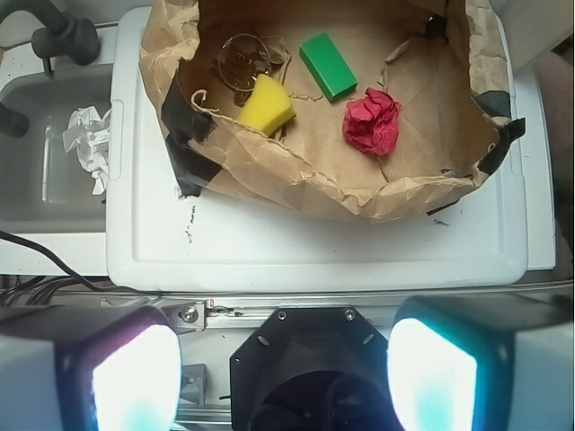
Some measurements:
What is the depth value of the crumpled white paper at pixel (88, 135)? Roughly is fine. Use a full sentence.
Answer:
The camera sees the crumpled white paper at pixel (88, 135) at a depth of 31 centimeters.
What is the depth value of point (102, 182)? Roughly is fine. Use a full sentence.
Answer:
The camera sees point (102, 182) at a depth of 31 centimeters.
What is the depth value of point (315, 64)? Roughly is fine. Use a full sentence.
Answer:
The camera sees point (315, 64) at a depth of 28 centimeters.
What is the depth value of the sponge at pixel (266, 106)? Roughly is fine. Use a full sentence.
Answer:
The camera sees the sponge at pixel (266, 106) at a depth of 26 centimeters.
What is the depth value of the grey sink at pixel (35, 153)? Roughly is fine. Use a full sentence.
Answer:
The camera sees the grey sink at pixel (35, 153) at a depth of 32 centimeters.
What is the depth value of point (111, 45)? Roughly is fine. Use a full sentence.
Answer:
The camera sees point (111, 45) at a depth of 31 centimeters.
